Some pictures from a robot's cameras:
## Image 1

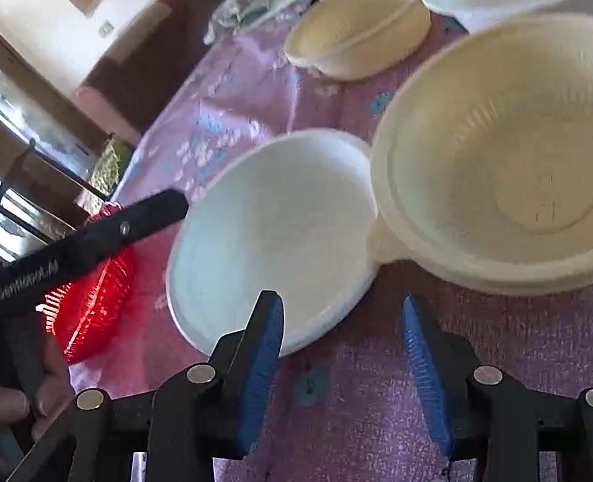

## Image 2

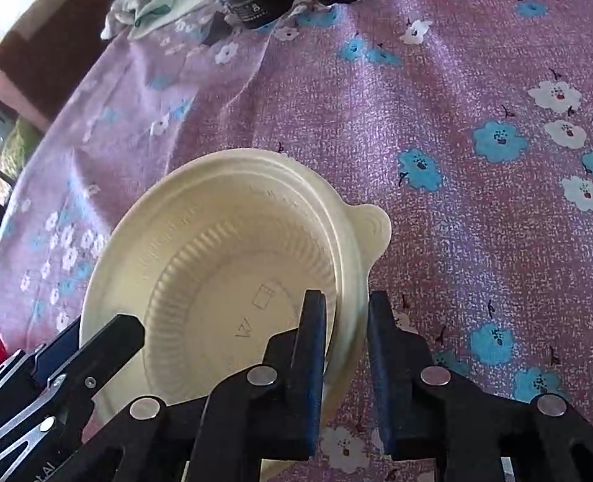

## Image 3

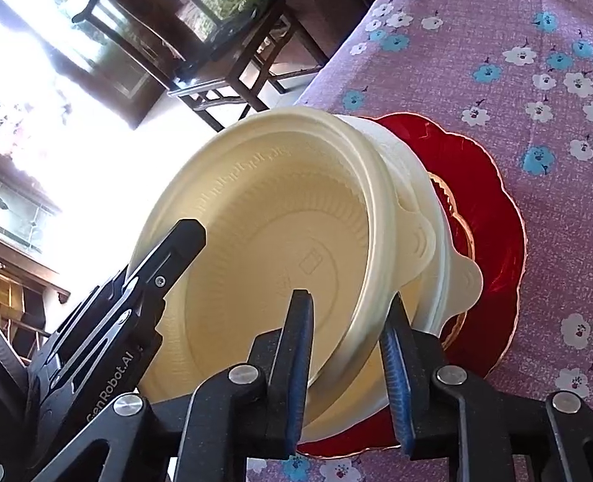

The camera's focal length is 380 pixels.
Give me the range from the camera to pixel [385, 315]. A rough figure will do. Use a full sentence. The image puts pixel [385, 315] at a depth of 106 millimeters.
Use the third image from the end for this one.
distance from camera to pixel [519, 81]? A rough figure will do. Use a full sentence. Relative to the camera, pixel [519, 81] sits at a depth of 163 millimeters.
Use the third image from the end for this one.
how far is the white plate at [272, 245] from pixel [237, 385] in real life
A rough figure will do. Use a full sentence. A string stretched from pixel [237, 385] to the white plate at [272, 245] would measure 148 millimeters.
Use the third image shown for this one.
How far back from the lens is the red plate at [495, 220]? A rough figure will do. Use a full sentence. Measured from the camera, the red plate at [495, 220] is 171 millimeters away.
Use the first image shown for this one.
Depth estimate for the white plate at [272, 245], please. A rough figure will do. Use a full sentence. The estimated depth of the white plate at [272, 245] from the camera is 226 millimeters.
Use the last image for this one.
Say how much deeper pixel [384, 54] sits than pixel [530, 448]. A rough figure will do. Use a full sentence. The depth of pixel [384, 54] exceeds that of pixel [530, 448] by 251 millimeters.
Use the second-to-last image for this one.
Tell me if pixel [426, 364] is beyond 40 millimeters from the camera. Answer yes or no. yes
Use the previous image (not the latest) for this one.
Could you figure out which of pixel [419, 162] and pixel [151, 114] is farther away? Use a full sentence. When pixel [419, 162] and pixel [151, 114] are compared by camera distance, the farther is pixel [151, 114].
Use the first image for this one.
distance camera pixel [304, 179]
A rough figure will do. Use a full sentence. Pixel [304, 179] sits 220 millimeters from the camera.
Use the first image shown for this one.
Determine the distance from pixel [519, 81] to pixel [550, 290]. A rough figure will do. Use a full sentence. Pixel [550, 290] lies at a distance from pixel [519, 81] of about 127 millimeters.
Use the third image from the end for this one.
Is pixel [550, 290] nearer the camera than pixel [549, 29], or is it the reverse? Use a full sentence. Looking at pixel [550, 290] and pixel [549, 29], what sits nearer the lens is pixel [550, 290].
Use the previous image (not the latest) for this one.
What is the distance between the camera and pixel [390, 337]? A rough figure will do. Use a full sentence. The z-distance from the camera to pixel [390, 337] is 95 millimeters.
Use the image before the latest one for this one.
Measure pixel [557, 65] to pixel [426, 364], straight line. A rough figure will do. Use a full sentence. Pixel [426, 364] lies at a distance from pixel [557, 65] of about 186 millimeters.
